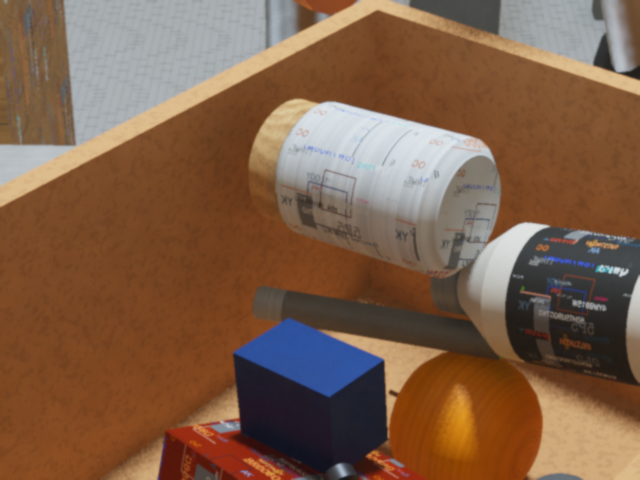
- How far from the camera would you say the block at (311, 396) is?
- Approximately 0.621 m.
- Does the point at (357, 273) or the marker at (372, 321) sit farther from the camera?
- The point at (357, 273).
- Distance of the jar at (376, 185) from the lens?
- Approximately 0.676 m.
- Depth to the point at (6, 275), please.
- Approximately 0.667 m.
- Report the depth value at the point at (627, 148).
- Approximately 0.754 m.
- Is the bottle at (554, 300) out past 0.9 m from the camera? Reply YES or NO.
- NO.
- What's the camera depth reading for the point at (385, 158)?
- Approximately 0.678 m.
